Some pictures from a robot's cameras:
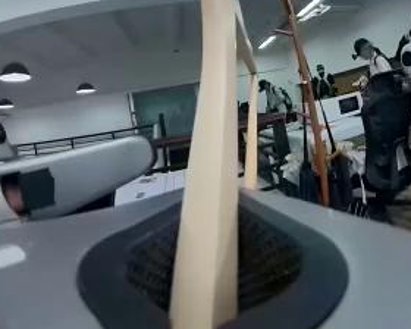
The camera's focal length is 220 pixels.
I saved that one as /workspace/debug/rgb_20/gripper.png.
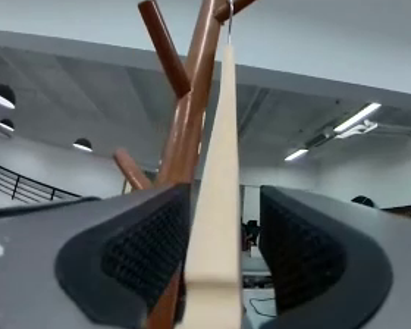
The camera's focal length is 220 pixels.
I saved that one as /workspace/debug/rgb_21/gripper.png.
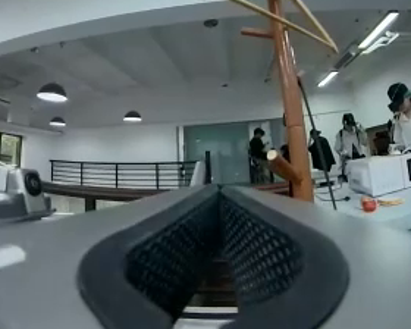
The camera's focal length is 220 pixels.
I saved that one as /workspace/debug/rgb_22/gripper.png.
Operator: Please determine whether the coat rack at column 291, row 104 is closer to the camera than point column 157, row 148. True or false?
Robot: True
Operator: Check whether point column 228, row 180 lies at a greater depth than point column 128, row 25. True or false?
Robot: True
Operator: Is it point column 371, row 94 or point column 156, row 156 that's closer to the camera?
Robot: That would be point column 371, row 94.
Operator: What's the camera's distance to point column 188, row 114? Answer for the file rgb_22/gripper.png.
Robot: That's 676 centimetres.
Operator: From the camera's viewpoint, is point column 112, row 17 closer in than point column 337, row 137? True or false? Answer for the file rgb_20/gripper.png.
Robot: False
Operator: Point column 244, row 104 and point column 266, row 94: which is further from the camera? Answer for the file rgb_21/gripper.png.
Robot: That's point column 244, row 104.
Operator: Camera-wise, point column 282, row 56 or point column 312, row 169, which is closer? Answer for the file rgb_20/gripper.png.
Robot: Pretty sure it's point column 312, row 169.
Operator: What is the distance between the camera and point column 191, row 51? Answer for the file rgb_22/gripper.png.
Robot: Close to 468 centimetres.
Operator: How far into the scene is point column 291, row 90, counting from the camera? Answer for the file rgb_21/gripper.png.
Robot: Somewhere near 127 centimetres.
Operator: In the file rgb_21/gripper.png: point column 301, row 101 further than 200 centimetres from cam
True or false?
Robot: True
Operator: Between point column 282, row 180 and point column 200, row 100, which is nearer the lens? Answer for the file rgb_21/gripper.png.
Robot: Point column 200, row 100 is in front.
